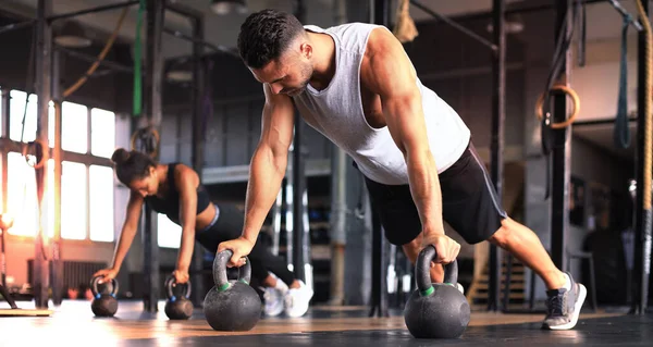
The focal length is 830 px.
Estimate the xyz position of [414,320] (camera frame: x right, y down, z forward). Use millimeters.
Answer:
(204, 342, 1931)

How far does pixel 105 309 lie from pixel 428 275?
263 cm

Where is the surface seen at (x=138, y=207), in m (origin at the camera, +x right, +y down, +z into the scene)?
(-0.96, 0.17, 4.25)

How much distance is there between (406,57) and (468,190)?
0.56 meters

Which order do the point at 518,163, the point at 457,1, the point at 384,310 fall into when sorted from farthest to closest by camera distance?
1. the point at 518,163
2. the point at 457,1
3. the point at 384,310

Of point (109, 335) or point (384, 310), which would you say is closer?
point (109, 335)

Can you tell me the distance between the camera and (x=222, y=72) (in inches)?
545

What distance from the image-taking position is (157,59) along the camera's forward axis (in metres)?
4.80

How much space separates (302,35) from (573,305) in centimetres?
131

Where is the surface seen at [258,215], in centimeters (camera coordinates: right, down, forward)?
(-19, 12, 229)

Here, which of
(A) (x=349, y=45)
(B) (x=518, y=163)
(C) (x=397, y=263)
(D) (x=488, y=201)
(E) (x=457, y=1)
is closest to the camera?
(A) (x=349, y=45)

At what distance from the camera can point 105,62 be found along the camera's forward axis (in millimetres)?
6535

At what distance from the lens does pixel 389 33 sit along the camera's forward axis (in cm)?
211

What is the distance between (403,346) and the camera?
1.72 metres

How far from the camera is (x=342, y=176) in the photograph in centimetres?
902

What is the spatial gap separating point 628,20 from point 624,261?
741 cm

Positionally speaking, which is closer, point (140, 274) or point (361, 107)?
point (361, 107)

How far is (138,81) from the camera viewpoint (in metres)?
4.61

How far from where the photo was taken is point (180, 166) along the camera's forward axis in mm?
4113

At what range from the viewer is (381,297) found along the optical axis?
420cm

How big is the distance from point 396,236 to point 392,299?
4613 millimetres

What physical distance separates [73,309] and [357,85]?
3.62 m

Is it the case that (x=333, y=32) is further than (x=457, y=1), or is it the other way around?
(x=457, y=1)
